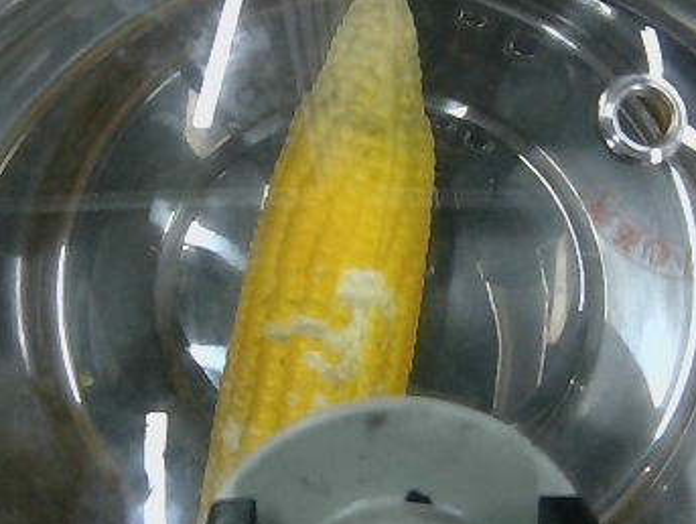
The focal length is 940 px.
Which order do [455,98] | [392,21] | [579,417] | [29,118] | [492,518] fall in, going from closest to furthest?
[492,518] < [29,118] < [392,21] < [455,98] < [579,417]

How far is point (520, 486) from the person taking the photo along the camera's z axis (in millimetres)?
152

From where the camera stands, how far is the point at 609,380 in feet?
0.972

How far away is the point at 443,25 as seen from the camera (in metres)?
0.239

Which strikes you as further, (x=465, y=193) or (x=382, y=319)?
(x=465, y=193)

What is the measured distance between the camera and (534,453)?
15.6cm

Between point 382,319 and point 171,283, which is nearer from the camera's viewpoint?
point 382,319

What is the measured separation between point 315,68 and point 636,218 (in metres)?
0.110

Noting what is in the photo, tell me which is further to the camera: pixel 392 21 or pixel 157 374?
pixel 157 374

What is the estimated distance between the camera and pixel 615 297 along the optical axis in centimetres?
29.2

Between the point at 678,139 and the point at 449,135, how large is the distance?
0.072 metres

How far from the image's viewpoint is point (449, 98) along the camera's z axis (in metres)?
0.268

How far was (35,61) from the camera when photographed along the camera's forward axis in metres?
0.186

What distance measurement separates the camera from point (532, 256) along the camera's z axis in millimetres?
292

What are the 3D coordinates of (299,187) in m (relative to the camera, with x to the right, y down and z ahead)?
(-0.012, -0.018, 0.231)

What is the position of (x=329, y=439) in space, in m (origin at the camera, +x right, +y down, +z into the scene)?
(-0.003, 0.028, 0.151)

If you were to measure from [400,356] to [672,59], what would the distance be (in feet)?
0.319

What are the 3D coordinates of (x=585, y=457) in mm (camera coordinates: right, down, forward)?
(72, 60, 293)

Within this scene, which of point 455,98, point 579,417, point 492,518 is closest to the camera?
point 492,518

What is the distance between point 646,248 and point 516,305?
0.140 ft

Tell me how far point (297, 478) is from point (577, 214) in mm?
162

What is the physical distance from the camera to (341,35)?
0.226m

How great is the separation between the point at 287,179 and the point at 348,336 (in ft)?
0.136
